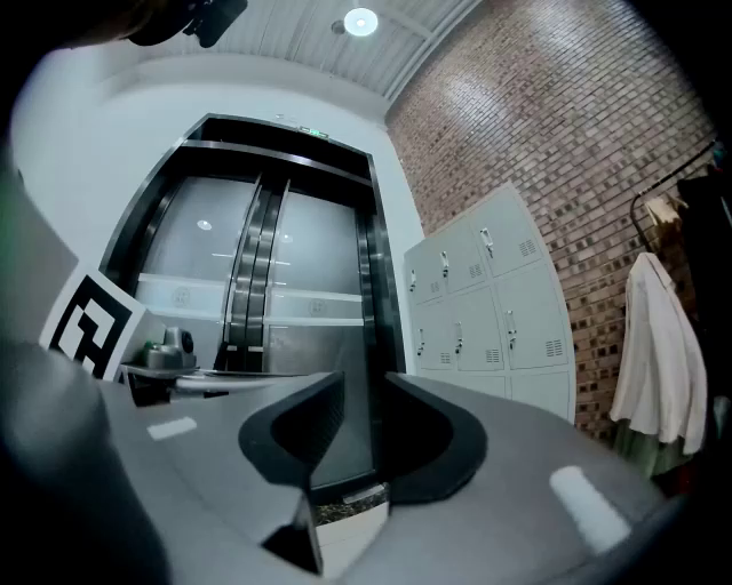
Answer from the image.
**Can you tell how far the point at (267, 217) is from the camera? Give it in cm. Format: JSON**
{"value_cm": 113.9}

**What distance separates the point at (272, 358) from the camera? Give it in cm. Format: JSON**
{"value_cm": 90.4}

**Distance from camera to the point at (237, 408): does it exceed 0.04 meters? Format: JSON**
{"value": true}

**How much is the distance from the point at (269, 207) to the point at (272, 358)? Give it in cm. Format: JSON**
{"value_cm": 109.9}

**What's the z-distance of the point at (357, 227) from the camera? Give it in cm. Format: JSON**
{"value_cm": 155.5}

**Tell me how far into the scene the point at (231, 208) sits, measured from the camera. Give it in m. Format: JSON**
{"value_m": 0.981}

